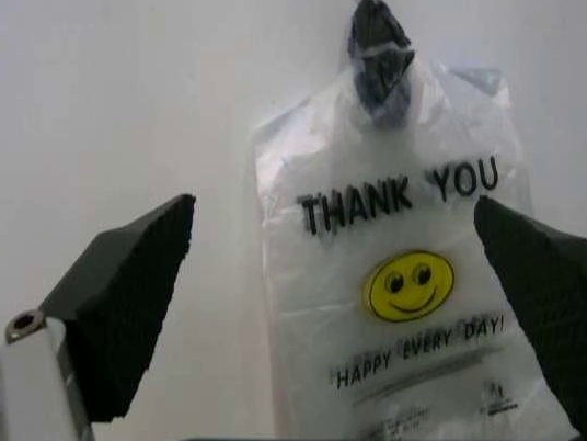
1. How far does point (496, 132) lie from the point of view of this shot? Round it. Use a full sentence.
Looking through the camera, point (496, 132) is about 42 cm away.
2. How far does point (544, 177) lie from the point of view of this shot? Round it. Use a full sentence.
Looking through the camera, point (544, 177) is about 53 cm away.
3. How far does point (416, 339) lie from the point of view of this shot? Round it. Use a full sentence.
Looking through the camera, point (416, 339) is about 42 cm away.
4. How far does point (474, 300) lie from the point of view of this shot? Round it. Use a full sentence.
Looking through the camera, point (474, 300) is about 42 cm away.
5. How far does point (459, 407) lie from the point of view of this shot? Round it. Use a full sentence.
Looking through the camera, point (459, 407) is about 42 cm away.
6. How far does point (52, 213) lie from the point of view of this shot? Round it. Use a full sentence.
Looking through the camera, point (52, 213) is about 36 cm away.
